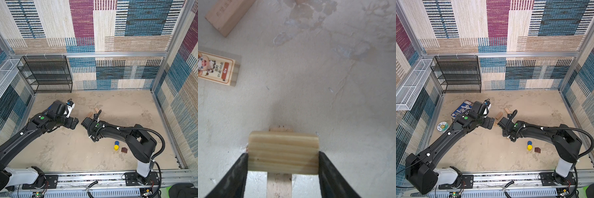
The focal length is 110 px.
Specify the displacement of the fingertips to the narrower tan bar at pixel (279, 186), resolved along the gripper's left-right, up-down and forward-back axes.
0.2 centimetres to the left, 3.3 centimetres down and 0.1 centimetres back
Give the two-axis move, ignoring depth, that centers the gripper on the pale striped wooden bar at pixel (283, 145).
0.1 centimetres to the right and 1.1 centimetres up
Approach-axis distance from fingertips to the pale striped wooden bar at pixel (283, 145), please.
0.6 centimetres
